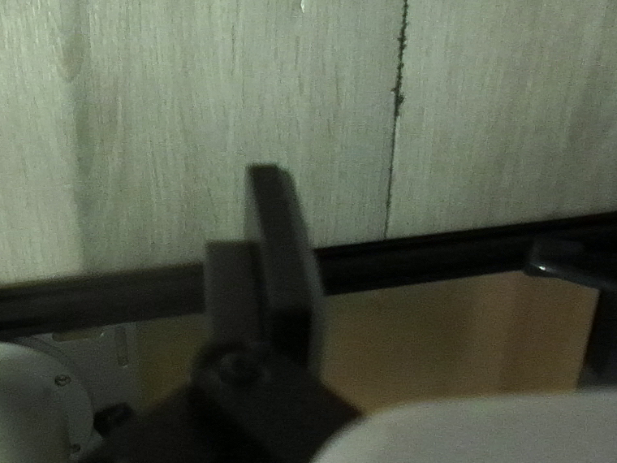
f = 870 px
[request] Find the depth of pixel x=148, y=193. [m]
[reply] 0.457 m
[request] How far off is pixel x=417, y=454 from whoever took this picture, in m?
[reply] 0.081 m
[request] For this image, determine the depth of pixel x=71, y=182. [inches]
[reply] 17.4 in
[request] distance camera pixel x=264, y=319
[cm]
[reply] 11.7 cm
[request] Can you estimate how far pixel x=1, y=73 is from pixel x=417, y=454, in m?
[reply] 0.367 m
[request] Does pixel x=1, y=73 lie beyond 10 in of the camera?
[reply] yes
